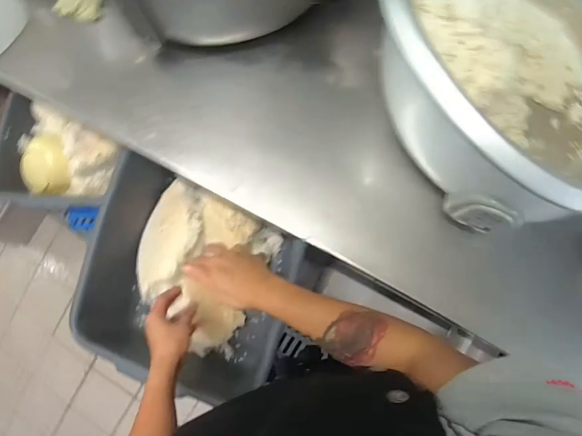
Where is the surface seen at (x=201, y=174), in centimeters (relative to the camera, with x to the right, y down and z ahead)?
(-13.8, -6.9, 62.3)

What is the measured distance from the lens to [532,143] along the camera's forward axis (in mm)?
503

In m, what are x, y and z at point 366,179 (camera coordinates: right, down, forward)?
(0.117, -0.060, 0.629)

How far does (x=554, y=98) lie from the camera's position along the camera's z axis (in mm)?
515

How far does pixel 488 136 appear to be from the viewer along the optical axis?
1.141 feet

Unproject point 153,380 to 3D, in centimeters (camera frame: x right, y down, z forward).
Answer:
(-17.6, 21.7, 49.0)

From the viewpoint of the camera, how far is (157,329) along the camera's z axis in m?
0.55

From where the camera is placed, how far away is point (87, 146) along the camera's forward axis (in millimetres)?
773

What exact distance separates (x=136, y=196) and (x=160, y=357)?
35.7 centimetres

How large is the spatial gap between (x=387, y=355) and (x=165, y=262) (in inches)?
19.49

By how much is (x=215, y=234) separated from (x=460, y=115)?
54.6cm

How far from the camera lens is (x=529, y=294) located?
622mm

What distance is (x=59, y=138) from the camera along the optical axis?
2.642 feet

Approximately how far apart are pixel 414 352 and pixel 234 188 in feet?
1.21

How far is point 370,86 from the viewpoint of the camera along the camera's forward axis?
0.64 meters

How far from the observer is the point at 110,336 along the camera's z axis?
0.71 m

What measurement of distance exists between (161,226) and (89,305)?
0.698 feet
